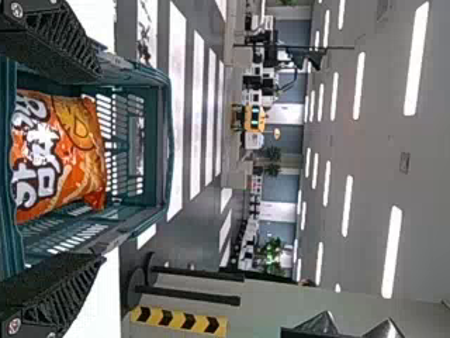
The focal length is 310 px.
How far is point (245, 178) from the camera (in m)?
6.919
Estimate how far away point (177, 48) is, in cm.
328.3
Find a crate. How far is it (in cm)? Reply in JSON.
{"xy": [130, 93], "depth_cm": 45.6}
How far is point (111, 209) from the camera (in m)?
0.451
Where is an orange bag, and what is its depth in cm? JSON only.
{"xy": [56, 151], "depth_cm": 33.6}
